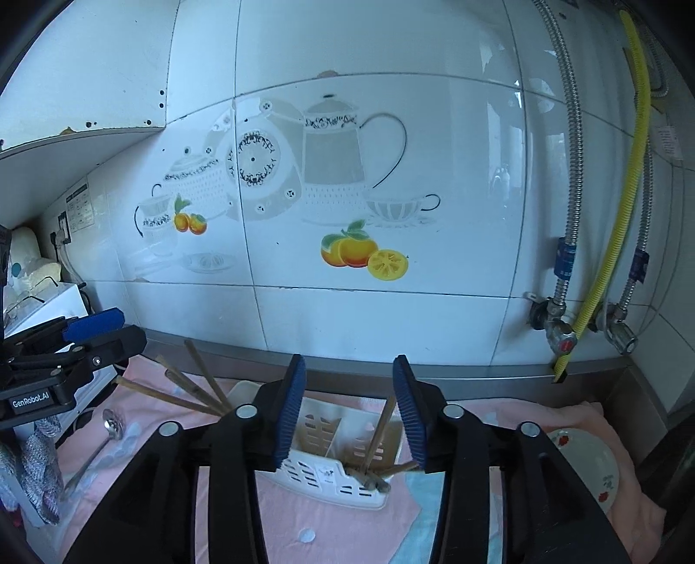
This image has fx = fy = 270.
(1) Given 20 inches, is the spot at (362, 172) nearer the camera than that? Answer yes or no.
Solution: Yes
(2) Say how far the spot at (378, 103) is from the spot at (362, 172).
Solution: 3.1 inches or so.
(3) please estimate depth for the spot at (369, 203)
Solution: Depth: 10.7 inches.
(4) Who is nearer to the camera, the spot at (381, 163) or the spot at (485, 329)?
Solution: It looks like the spot at (381, 163) is nearer.
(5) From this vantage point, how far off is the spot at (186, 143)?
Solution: I'd say 10.5 inches.
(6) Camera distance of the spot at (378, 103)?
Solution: The spot at (378, 103) sits about 8.7 inches away.
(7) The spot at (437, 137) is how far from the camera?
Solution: Its depth is about 8.9 inches.
